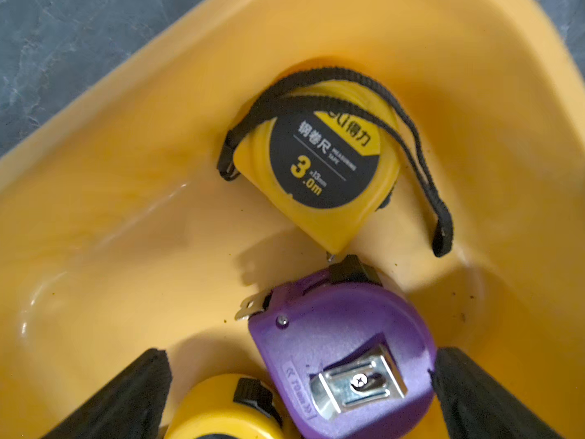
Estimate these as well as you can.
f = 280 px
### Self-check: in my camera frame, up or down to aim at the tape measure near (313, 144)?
In the wrist camera frame, the gripper points at the tape measure near (313, 144) by going up.

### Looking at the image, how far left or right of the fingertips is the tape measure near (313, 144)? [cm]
In the left-right direction, the tape measure near (313, 144) is displaced from the claw by 0.6 cm right.

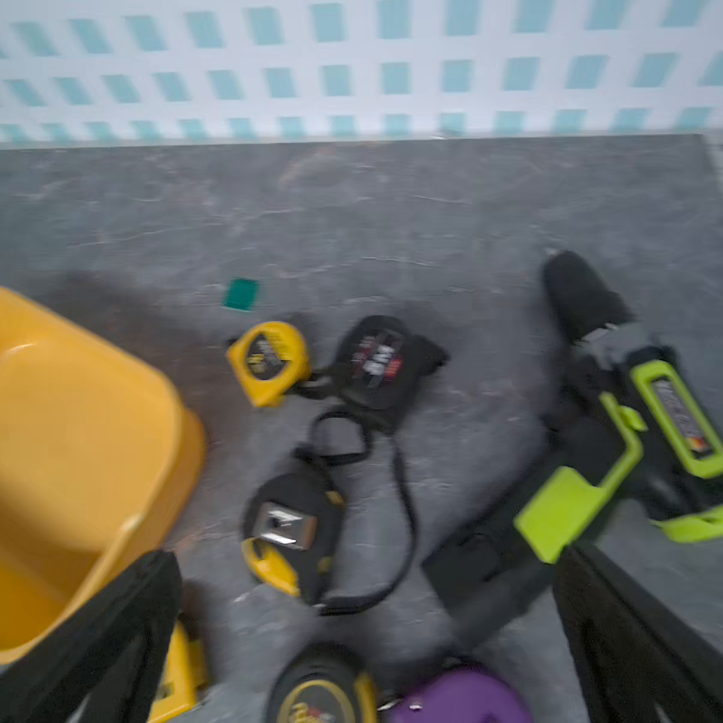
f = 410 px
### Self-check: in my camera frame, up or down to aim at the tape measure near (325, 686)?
In the wrist camera frame, the gripper points at the tape measure near (325, 686) by going down.

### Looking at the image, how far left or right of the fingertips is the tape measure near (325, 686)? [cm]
In the left-right direction, the tape measure near (325, 686) is displaced from the claw by 2.4 cm left.

